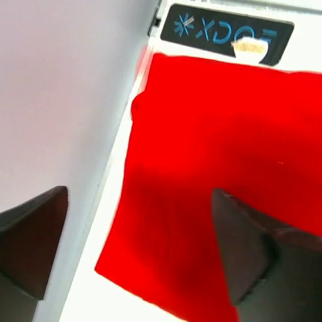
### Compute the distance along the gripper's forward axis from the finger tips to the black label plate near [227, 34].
Roughly 15.1 cm

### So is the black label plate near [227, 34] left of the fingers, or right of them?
Right

